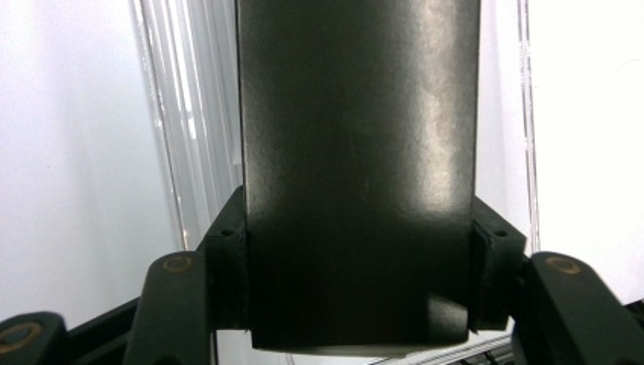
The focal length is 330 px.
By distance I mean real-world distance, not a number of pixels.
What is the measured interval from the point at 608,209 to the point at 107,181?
363mm

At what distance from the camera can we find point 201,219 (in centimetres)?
18.9

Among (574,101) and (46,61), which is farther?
(574,101)

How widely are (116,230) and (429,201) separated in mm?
171

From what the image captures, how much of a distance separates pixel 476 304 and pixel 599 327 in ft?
0.09

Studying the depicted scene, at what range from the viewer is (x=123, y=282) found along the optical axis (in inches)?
7.12

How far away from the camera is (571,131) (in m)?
0.25

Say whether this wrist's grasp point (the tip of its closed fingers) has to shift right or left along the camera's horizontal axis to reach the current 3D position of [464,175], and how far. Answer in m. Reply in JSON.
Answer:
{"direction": "right", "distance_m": 0.025}

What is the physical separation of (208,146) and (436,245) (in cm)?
14.5

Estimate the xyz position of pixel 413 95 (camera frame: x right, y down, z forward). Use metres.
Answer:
(0.021, -0.020, 0.075)

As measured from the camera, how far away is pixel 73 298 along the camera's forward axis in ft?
0.57

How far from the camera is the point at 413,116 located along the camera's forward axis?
0.247 feet

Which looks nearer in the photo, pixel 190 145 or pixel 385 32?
pixel 385 32

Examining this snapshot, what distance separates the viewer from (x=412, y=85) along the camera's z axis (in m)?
0.07

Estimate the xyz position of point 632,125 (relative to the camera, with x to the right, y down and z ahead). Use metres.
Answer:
(0.253, -0.047, 0.266)

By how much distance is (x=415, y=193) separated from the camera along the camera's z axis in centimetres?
7.7

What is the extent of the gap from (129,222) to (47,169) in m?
0.05

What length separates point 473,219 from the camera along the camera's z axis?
0.08m

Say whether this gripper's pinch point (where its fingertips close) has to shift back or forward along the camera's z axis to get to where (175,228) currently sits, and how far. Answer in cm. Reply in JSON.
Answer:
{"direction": "forward", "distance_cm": 7.3}

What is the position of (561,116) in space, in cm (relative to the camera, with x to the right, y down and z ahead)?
(18.1, -5.0, 24.6)

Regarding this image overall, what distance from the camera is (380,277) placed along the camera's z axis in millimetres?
79

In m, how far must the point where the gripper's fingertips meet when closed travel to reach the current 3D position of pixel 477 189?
0.16

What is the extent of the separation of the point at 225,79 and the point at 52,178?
103mm

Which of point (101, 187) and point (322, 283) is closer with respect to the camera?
point (322, 283)

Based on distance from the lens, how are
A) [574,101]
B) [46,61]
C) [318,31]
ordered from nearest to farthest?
[318,31], [46,61], [574,101]

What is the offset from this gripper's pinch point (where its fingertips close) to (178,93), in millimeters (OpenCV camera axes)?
(-87, -57, 67)

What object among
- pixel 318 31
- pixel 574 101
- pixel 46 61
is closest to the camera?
pixel 318 31
